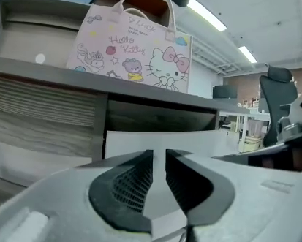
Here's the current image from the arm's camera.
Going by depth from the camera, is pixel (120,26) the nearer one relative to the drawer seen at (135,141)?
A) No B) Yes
A) No
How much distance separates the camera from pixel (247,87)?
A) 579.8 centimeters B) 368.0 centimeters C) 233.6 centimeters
B) 368.0 centimeters
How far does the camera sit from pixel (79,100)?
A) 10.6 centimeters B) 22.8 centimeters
A) 10.6 centimeters
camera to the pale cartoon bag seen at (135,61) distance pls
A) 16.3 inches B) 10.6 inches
B) 10.6 inches
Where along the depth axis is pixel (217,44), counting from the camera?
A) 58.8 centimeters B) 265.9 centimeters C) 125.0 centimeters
B) 265.9 centimeters
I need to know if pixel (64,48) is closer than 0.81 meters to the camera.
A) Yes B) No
A) Yes
